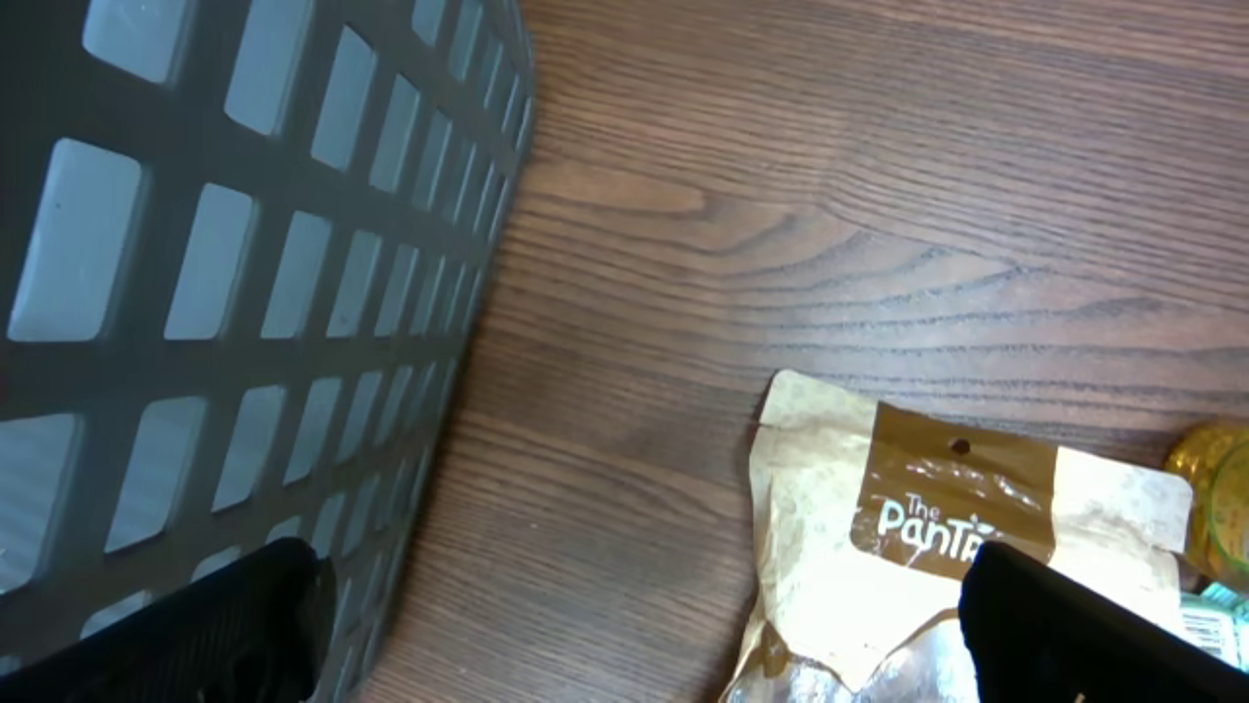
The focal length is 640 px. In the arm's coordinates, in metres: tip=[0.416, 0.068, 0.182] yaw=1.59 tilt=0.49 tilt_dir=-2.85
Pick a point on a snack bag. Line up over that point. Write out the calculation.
Snack bag: pixel (886, 487)
Going straight down, the gripper lands at: (684, 438)
Gap right in the picture ≈ 0.079 m
Gap up in the picture ≈ -0.014 m
Picture right, in the arm's axes = (cos(yaw), sin(yaw)) = (cos(1.59), sin(1.59)) = (-0.019, 1.000)
Picture up, in the arm's axes = (-sin(yaw), cos(yaw)) = (-1.000, -0.019)
Move = gap right × picture right + gap up × picture up = 0.079 × (-0.019, 1.000) + (-0.014) × (-1.000, -0.019) = (0.012, 0.079) m
Target = tip + move = (0.416, 0.068) + (0.012, 0.079) = (0.428, 0.147) m
Distance to move = √(0.012² + 0.079²) = 0.080 m
Lined up already (within 0.02 m)? 0.080 ≥ 0.02, so no
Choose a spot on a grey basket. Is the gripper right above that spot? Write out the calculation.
Grey basket: pixel (266, 147)
Going straight down, the gripper lands at: (684, 438)
Gap right in the picture ≈ -0.068 m
Gap up in the picture ≈ 0.071 m
Picture right, in the arm's axes = (cos(yaw), sin(yaw)) = (cos(1.59), sin(1.59)) = (-0.019, 1.000)
Picture up, in the arm's axes = (-sin(yaw), cos(yaw)) = (-1.000, -0.019)
Move = gap right × picture right + gap up × picture up = -0.068 × (-0.019, 1.000) + 0.071 × (-1.000, -0.019) = (-0.070, -0.069) m
Target = tip + move = (0.416, 0.068) + (-0.070, -0.069) = (0.346, -0.001) m
Distance to move = √((-0.070)² + (-0.069)²) = 0.098 m
Lined up (within 0.02 m)? 0.098 ≥ 0.02, so no
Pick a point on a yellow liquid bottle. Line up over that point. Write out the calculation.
Yellow liquid bottle: pixel (1207, 459)
Going straight down, the gripper lands at: (684, 438)
Gap right in the picture ≈ 0.193 m
Gap up in the picture ≈ -0.001 m
Picture right, in the arm's axes = (cos(yaw), sin(yaw)) = (cos(1.59), sin(1.59)) = (-0.019, 1.000)
Picture up, in the arm's axes = (-sin(yaw), cos(yaw)) = (-1.000, -0.019)
Move = gap right × picture right + gap up × picture up = 0.193 × (-0.019, 1.000) + (-0.001) × (-1.000, -0.019) = (-0.003, 0.193) m
Target = tip + move = (0.416, 0.068) + (-0.003, 0.193) = (0.413, 0.261) m
Distance to move = √((-0.003)² + 0.193²) = 0.193 m
Lined up already (within 0.02 m)? 0.193 ≥ 0.02, so no
